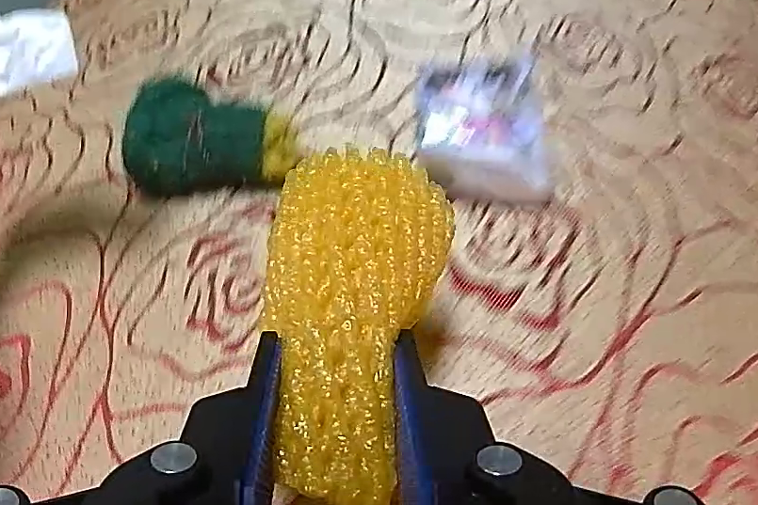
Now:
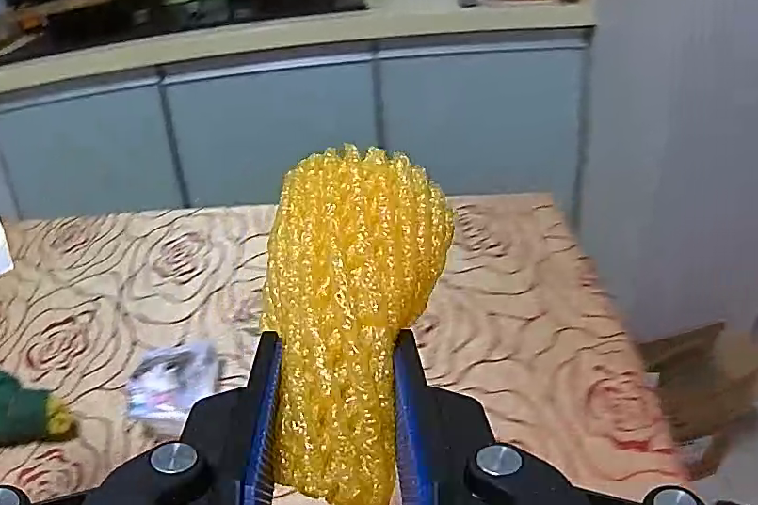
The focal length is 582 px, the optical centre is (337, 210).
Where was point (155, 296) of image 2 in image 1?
[406, 9]
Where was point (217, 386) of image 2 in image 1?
[539, 125]
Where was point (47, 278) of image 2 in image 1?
out of view
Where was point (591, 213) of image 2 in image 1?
out of view
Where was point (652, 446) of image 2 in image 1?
out of view
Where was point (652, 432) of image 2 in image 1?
out of view
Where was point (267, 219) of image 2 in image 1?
out of view
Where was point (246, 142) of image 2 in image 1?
out of view
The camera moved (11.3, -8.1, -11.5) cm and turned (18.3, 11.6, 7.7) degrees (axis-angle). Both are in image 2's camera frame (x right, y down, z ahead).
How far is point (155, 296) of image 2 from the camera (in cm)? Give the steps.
Match in image 1: (406, 9)
Lens distortion: too large to triangulate
Depth by eye ~ 45.9 cm
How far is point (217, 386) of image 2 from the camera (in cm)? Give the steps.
Match in image 1: (539, 125)
Lens distortion: too large to triangulate
Depth by eye ~ 35.9 cm
